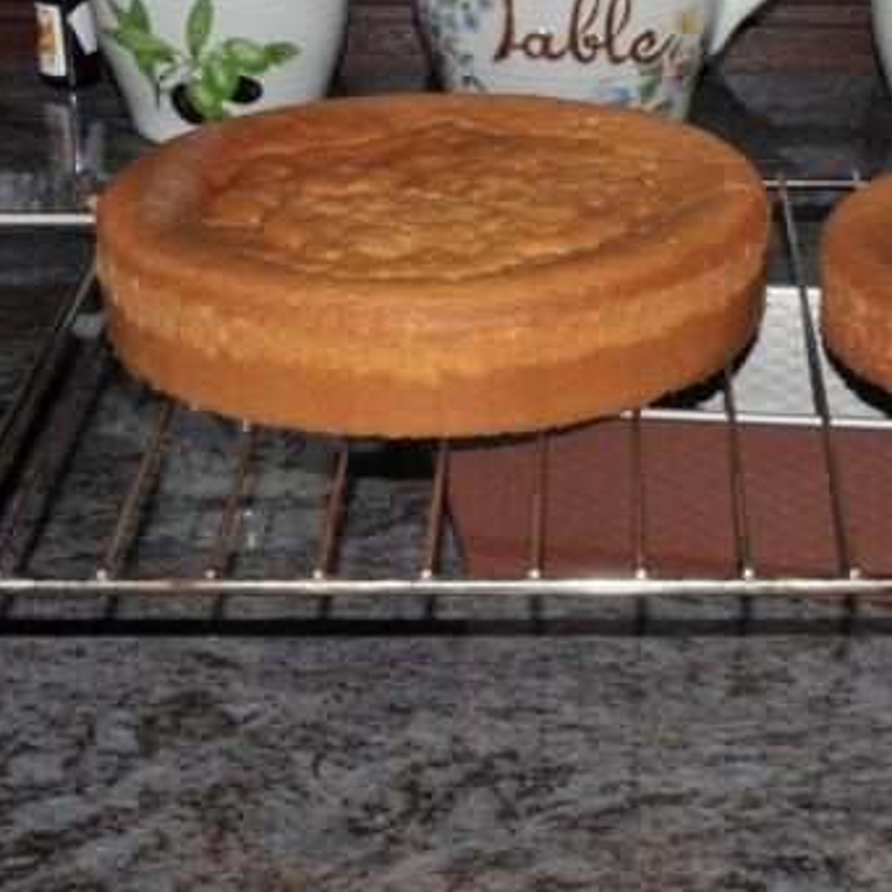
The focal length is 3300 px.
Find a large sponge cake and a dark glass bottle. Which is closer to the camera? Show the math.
Large sponge cake: pixel (432, 262), depth ≈ 110.3 cm
Dark glass bottle: pixel (64, 9), depth ≈ 142.6 cm
Compare the depths: 110.3 < 142.6
Closer to the camera: large sponge cake
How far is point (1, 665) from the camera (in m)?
1.062
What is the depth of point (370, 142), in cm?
121.7
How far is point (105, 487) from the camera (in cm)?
115.3
